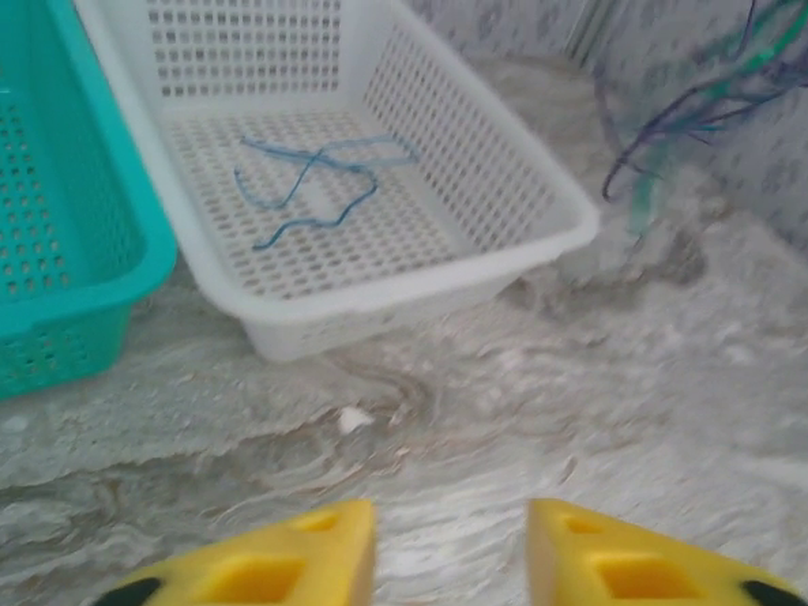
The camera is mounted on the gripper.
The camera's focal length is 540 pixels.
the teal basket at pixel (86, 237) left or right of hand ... left
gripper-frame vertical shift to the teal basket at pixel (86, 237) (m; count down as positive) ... 0.024
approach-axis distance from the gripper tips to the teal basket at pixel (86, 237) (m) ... 0.265
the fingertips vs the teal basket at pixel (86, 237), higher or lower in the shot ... lower
